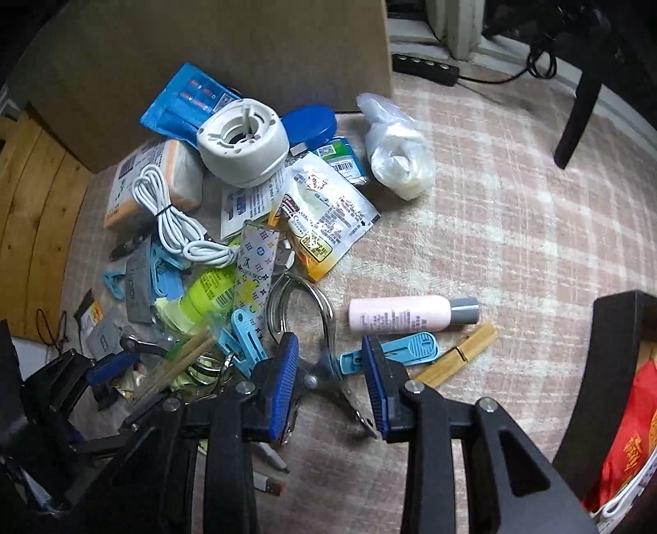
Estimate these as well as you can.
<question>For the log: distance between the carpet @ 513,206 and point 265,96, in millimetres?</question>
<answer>Just about 206 mm.</answer>
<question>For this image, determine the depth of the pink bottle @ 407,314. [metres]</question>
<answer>Looks like 0.117 m.</answer>
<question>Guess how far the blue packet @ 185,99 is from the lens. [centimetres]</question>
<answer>I'd say 14.8 cm.</answer>
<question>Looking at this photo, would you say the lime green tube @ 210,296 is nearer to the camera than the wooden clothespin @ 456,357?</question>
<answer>No.</answer>
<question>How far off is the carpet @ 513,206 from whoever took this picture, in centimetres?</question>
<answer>Close to 13.1 cm.</answer>
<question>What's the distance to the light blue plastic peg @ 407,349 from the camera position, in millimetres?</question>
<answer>The light blue plastic peg @ 407,349 sits about 120 mm away.</answer>
